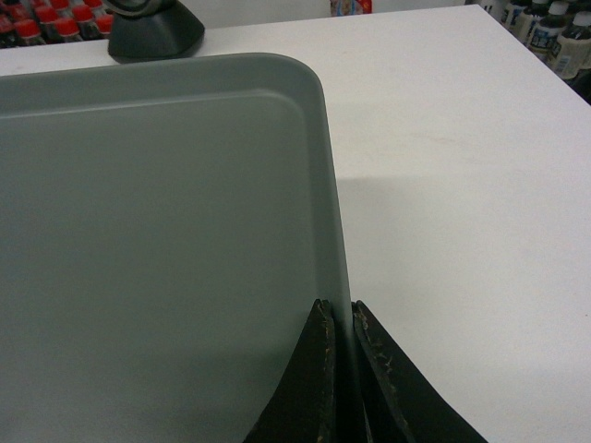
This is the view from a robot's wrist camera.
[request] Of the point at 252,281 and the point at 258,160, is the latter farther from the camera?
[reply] yep
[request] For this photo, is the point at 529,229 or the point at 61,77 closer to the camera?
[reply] the point at 61,77
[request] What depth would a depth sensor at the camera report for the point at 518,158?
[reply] 27.8 cm
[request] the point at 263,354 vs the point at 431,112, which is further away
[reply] the point at 431,112
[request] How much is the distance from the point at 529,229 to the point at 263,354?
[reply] 20.3 cm
